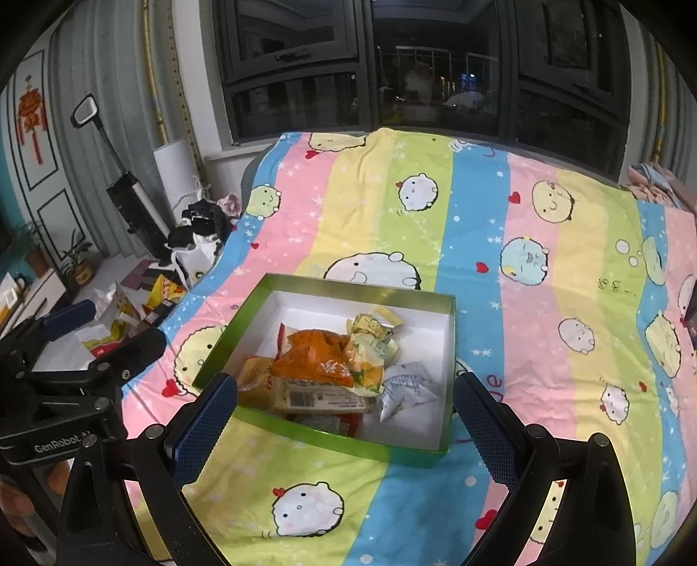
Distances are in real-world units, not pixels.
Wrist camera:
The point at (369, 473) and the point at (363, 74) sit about 118.4 cm from each other.
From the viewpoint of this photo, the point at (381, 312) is 34.1 cm away.
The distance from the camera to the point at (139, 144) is 88.7 cm.
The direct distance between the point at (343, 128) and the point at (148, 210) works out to 98.6 cm.
